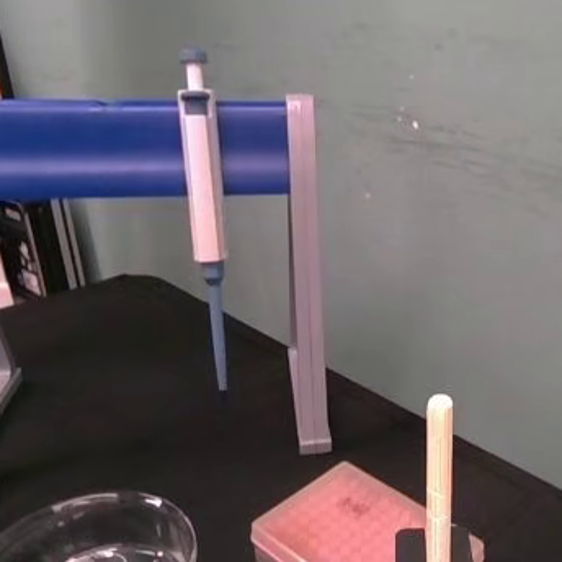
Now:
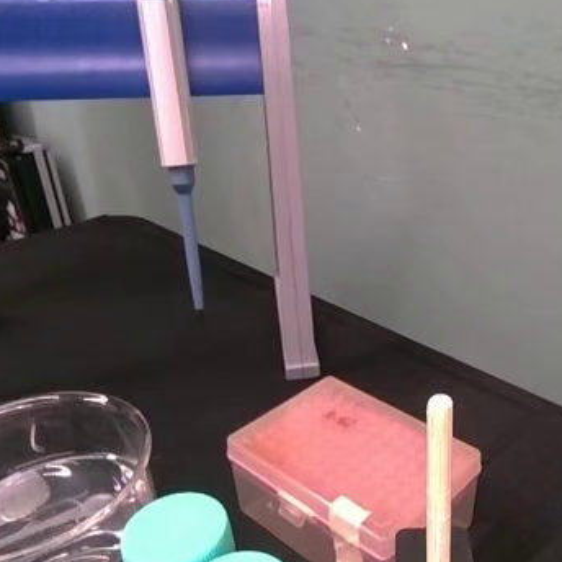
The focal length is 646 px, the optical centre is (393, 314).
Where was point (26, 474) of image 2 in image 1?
[81, 560]
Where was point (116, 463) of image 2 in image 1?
[164, 555]
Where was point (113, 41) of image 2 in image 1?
[156, 147]
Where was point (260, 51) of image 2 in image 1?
[288, 156]
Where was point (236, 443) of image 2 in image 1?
[259, 528]
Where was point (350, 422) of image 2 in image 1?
[364, 509]
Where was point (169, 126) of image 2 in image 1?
[204, 227]
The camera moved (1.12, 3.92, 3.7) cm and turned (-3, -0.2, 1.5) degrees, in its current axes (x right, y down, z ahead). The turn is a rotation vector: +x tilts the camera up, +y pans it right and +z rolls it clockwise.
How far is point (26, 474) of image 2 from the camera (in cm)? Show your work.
Match in image 1: (81, 560)
Lens distortion: small
Without the rotation = (81, 560) rotated by (3, 0.2, -1.5) degrees = (95, 529)
Parallax in x = 95 − 26 = 69 px
Pixels from centre = 95 − 393 = -298 px
Depth = (focal length × move right − pixels from centre × move ahead) ÷ parallax = (646 × 1.12 − (-298) × 3.7) ÷ 69 = (723.52 − (-1102.6)) ÷ 69 = 1826.12 ÷ 69 = 26.5 cm
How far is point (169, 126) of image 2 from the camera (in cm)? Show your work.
Match in image 1: (204, 227)
Lens distortion: small
Without the rotation = (204, 227) rotated by (3, 0.2, -1.5) degrees = (202, 197)
Parallax in y = 197 − 126 = 71 px
Pixels from centre = 197 − 314 = -117 px
Depth = (focal length × move down − pixels from centre × move ahead) ÷ parallax = (646 × 3.92 − (-117) × 3.7) ÷ 71 = (2532.32 − (-432.9)) ÷ 71 = 2965.22 ÷ 71 = 41.8 cm
